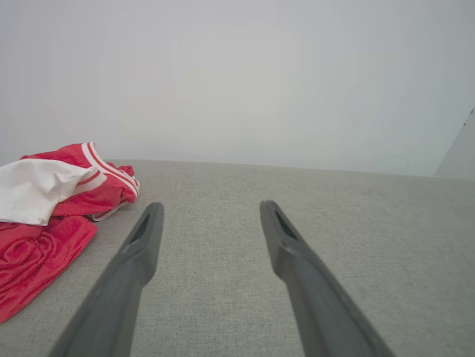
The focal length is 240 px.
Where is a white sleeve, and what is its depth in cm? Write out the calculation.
Position in the image: (19, 192)
Opposite edges: (23, 159), (25, 223)
Span in pixels = √((25 − 23)² + (223 − 159)²) = 64 px
Physical span ≈ 6.3 cm
Depth = focal length × physical span / span in pixels = 240 × 6.3 / 64 = 23.6 cm
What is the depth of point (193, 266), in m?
0.254
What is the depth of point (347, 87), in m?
0.577
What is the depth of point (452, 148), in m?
0.695
